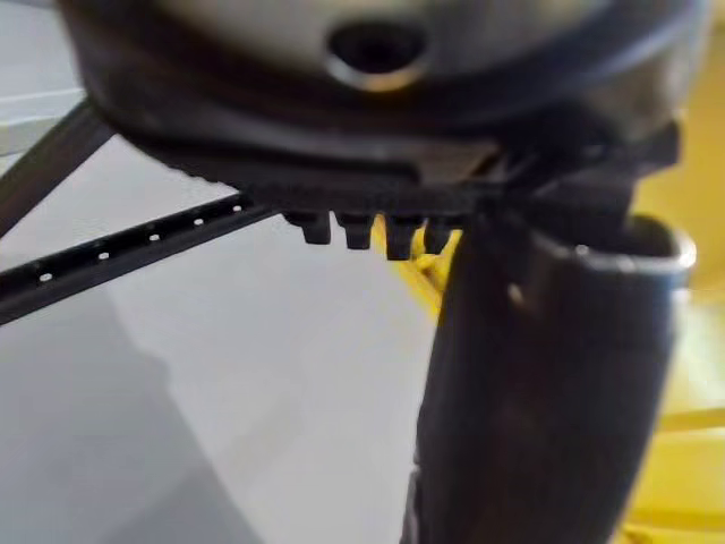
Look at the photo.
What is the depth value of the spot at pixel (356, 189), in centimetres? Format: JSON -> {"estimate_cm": 6.1}
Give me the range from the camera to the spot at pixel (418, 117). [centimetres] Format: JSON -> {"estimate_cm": 4.9}
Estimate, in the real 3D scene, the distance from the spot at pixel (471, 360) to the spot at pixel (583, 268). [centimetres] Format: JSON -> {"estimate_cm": 2.6}
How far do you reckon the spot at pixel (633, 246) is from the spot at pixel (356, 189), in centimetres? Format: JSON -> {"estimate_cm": 4.8}
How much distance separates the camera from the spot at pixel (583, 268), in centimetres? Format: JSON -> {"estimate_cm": 5.2}
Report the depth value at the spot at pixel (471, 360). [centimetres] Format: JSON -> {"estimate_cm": 6.6}
